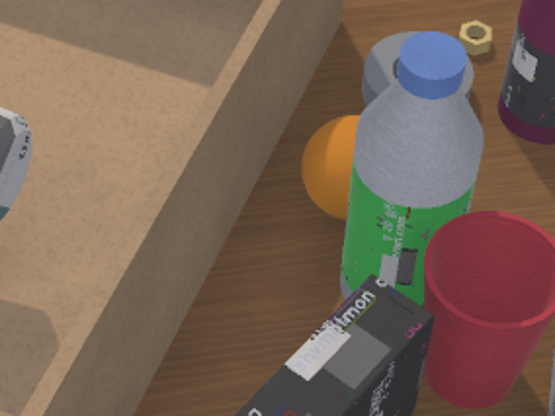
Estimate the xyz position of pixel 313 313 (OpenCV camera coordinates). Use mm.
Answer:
(20, 58, 741)

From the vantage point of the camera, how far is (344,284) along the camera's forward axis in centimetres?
73.8

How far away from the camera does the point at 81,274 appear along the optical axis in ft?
2.456

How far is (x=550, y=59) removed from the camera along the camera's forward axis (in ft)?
2.507

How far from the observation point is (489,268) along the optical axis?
0.694m

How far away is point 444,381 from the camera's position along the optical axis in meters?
0.693

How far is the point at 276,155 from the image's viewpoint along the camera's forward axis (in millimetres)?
809

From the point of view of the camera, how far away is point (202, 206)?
698mm

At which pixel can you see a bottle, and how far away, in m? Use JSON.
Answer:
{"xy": [411, 166], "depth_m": 0.632}

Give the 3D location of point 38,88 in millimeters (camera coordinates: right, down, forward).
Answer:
(-149, -74, 833)

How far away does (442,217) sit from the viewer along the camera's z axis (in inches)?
25.99
